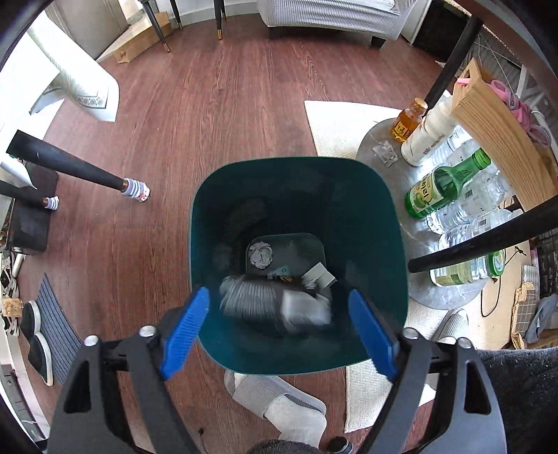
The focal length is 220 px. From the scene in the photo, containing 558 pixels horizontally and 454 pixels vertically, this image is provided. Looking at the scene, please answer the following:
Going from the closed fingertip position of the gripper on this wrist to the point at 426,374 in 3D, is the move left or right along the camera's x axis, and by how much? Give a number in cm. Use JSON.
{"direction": "right", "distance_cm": 5.0}

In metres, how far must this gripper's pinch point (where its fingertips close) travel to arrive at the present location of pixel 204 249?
0.134

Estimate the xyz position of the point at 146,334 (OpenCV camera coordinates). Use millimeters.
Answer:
(-52, 41, 67)

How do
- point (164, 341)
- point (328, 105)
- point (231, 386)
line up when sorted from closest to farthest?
1. point (164, 341)
2. point (231, 386)
3. point (328, 105)

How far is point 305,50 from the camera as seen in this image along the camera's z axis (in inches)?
27.34

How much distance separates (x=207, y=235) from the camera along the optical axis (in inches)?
9.85

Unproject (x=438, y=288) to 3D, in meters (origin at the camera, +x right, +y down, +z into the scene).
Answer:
(0.328, 0.116, 0.333)

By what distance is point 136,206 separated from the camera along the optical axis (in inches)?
20.17

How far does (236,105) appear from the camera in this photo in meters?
0.596

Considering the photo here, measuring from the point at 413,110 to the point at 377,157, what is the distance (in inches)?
5.39

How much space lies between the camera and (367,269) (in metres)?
0.288

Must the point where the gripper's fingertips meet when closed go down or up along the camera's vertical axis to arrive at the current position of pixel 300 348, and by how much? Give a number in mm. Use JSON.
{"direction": "down", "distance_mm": 112}

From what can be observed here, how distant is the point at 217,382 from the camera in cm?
40.8

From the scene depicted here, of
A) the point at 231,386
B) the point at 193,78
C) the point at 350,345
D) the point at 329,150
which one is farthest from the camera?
the point at 193,78

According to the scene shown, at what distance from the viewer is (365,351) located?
0.611 feet

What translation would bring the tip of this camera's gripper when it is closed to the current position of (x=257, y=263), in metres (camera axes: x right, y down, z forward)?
(-0.041, 0.032, 0.310)

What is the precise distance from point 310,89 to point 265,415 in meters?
0.936

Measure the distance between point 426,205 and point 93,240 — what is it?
0.861 metres

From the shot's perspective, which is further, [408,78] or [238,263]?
[408,78]

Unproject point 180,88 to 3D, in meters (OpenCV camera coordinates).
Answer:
(-0.376, -0.555, 0.632)

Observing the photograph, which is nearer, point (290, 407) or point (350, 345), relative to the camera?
point (350, 345)

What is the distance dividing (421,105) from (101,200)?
2.953ft

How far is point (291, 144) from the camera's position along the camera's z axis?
0.557 m

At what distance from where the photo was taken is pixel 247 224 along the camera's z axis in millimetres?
390

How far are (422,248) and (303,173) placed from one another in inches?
11.56

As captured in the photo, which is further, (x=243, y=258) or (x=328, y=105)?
(x=328, y=105)

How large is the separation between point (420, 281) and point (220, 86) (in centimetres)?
83.4
